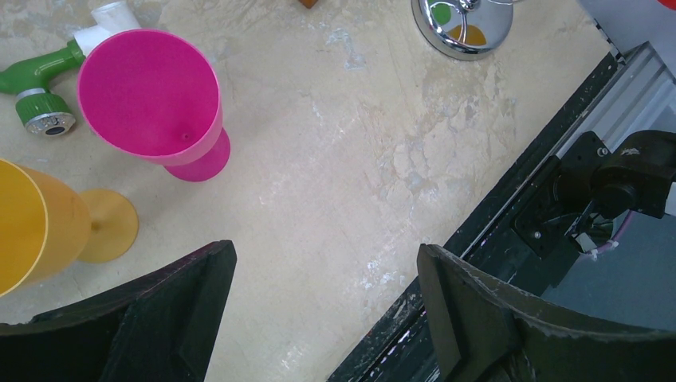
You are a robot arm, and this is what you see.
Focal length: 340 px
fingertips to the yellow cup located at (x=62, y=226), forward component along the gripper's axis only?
about 0.045 m
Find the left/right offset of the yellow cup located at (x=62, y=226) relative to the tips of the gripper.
0.167 m left
